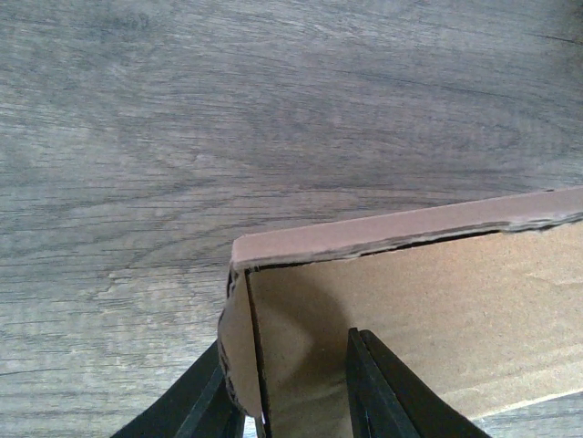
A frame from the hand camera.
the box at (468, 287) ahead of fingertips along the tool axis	0.009 meters
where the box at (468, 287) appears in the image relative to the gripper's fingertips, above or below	above
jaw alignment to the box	right by 0.047 meters and up by 0.014 meters
